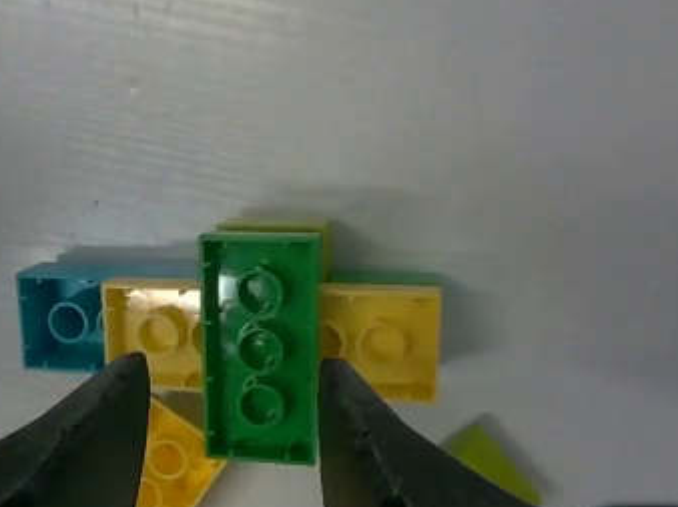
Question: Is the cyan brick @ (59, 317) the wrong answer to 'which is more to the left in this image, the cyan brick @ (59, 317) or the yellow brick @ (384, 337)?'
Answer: no

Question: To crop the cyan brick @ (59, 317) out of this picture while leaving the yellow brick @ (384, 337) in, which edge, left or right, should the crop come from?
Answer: left

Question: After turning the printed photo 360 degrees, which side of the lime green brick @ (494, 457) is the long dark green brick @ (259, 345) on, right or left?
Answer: left

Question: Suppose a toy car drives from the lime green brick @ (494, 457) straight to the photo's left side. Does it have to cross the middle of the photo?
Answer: yes

